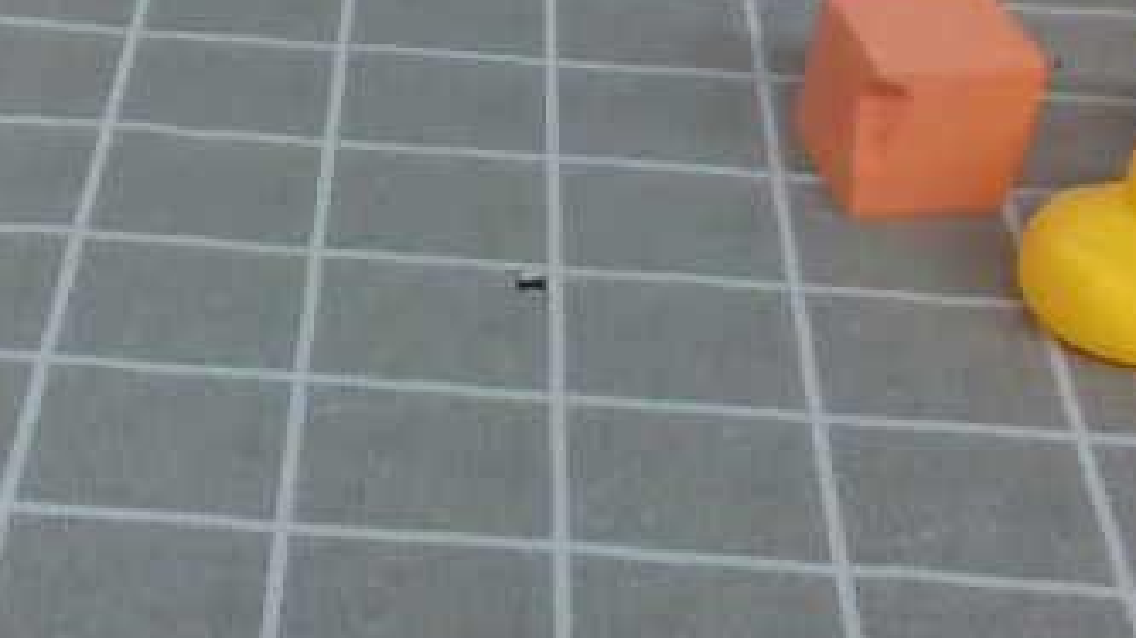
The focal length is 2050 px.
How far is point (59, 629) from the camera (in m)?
0.348
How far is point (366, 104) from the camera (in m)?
0.474
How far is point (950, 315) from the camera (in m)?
0.420
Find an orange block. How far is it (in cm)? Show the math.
Location: (926, 76)
Edge pixels: (803, 95), (1038, 95)
Apparent size = 1038 - 803 = 235 px
Actual size ≈ 5.0 cm
Depth = focal length · actual size / apparent size = 2050 · 5.0 / 235 = 43.6 cm
